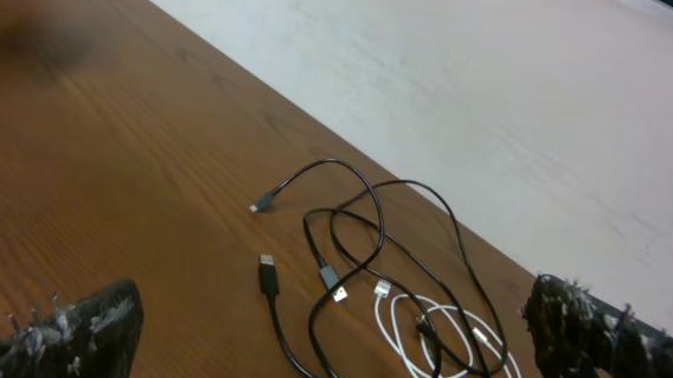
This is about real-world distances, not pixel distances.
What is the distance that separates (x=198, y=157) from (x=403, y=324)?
0.901 ft

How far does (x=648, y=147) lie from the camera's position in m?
0.50

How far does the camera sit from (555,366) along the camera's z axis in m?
0.08

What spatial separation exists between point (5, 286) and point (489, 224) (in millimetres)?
581

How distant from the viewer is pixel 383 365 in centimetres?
31.8

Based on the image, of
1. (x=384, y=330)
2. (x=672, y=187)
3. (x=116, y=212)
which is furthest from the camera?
(x=672, y=187)

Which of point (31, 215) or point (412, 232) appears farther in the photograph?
point (412, 232)

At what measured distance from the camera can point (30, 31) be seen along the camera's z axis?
0.45 metres

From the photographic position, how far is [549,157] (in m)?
0.54

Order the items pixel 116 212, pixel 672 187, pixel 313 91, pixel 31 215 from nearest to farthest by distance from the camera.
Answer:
pixel 31 215, pixel 116 212, pixel 672 187, pixel 313 91

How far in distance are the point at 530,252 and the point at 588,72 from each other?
0.880 feet

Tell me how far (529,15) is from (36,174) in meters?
0.57

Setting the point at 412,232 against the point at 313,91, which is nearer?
the point at 412,232

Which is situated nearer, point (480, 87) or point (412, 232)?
point (412, 232)

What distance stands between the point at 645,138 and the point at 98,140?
639 millimetres

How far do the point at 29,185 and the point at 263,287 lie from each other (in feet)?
0.65

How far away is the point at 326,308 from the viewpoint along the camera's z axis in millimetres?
337

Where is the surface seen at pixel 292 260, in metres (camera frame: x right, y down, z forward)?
(-0.042, 0.067, 0.363)

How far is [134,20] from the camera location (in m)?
0.63

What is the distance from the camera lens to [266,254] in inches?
13.88

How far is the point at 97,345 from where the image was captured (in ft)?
0.25

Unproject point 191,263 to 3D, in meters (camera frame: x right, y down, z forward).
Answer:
(-0.116, 0.060, 0.305)

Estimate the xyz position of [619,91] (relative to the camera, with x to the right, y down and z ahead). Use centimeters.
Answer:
(35.9, -12.4, 49.1)
